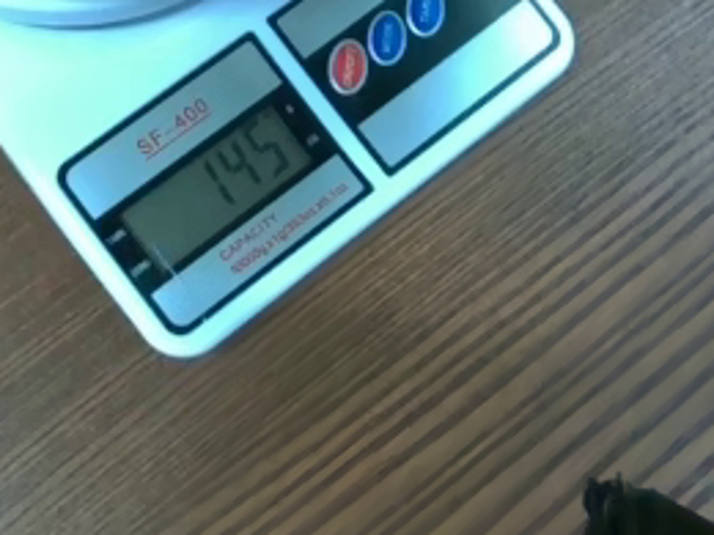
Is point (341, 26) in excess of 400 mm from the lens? no
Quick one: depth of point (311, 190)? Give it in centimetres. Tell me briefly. The estimated depth of point (311, 190) from the camera is 24.4 cm.
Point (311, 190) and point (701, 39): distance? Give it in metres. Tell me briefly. The 3D distance between point (311, 190) and point (701, 39) comes to 0.139 m.
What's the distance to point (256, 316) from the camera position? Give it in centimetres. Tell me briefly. Point (256, 316) has a depth from the camera of 25.2 cm.
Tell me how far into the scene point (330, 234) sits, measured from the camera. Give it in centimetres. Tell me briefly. The camera is separated from point (330, 234) by 24.4 cm.
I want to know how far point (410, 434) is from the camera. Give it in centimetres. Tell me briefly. The distance from the camera to point (410, 434) is 25.6 cm.
